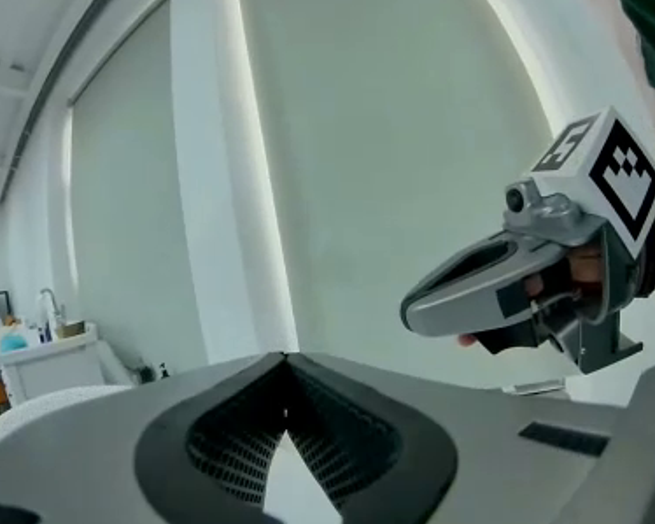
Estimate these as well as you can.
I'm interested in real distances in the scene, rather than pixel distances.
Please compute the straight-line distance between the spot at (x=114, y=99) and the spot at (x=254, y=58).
Estimated: 104 cm.
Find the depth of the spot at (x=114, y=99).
Roughly 103 cm from the viewpoint.
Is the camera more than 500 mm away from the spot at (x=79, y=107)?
Yes.
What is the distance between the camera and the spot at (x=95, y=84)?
It's 111 cm away.
